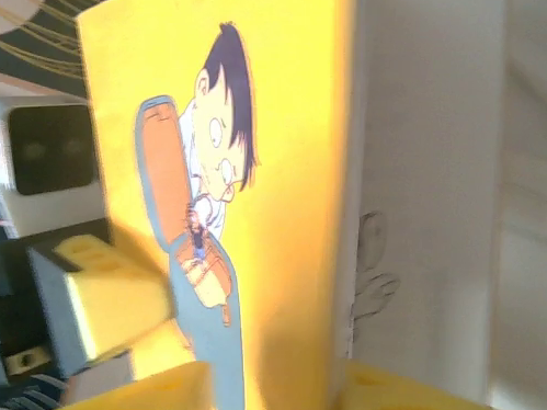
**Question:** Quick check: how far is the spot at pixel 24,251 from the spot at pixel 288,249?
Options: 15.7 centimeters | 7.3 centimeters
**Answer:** 15.7 centimeters

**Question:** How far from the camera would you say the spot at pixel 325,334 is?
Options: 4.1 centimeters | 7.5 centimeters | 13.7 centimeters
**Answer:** 7.5 centimeters

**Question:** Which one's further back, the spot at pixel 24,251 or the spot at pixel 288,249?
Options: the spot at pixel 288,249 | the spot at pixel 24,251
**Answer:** the spot at pixel 24,251

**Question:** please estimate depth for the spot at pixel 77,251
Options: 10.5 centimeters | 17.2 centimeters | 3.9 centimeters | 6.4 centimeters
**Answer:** 17.2 centimeters

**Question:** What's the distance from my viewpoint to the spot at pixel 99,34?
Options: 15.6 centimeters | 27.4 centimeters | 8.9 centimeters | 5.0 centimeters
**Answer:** 15.6 centimeters

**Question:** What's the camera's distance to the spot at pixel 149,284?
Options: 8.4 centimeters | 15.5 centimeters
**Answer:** 15.5 centimeters

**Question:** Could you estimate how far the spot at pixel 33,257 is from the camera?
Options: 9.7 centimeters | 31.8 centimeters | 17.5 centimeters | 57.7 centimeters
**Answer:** 17.5 centimeters

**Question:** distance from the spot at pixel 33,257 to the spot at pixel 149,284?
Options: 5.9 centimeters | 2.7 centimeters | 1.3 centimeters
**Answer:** 5.9 centimeters

